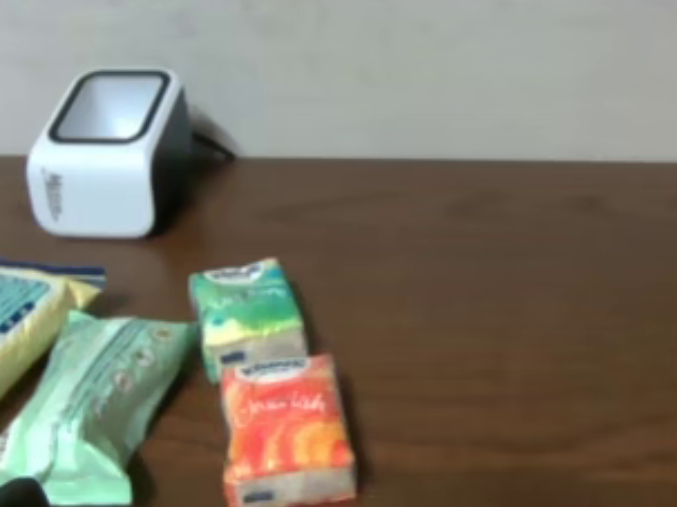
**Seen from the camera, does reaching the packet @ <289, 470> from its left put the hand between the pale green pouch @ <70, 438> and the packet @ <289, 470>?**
yes

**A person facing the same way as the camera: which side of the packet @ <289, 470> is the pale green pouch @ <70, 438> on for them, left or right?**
left

